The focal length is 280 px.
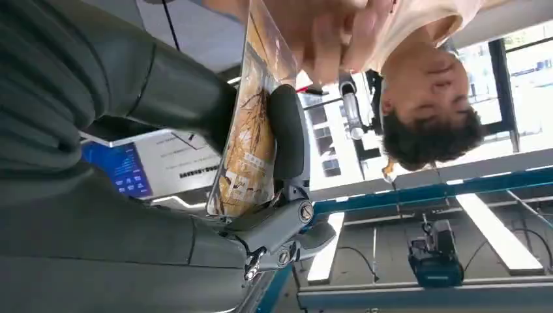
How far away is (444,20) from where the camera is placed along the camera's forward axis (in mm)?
639

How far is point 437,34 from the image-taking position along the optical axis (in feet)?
2.122

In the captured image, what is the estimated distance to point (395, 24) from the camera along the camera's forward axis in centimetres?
60.1
